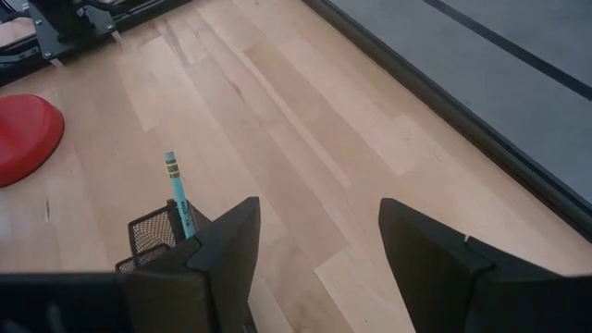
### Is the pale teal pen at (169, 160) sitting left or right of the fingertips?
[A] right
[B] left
B

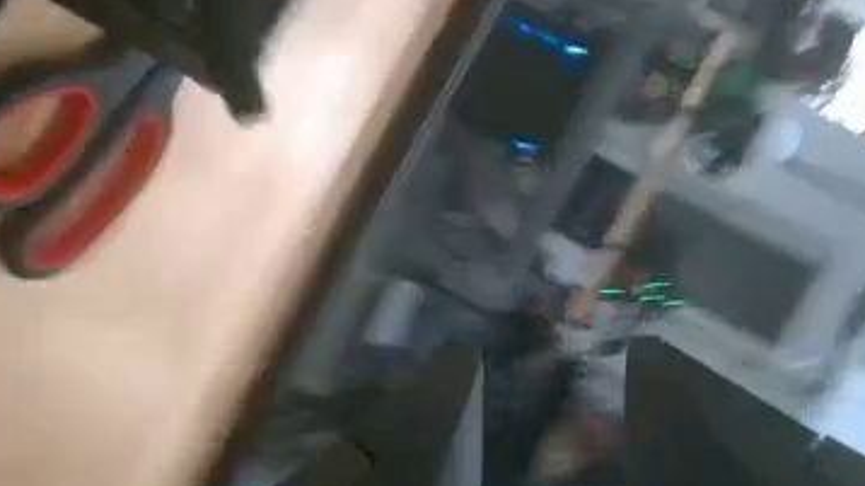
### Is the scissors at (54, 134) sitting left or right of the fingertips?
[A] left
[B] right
A

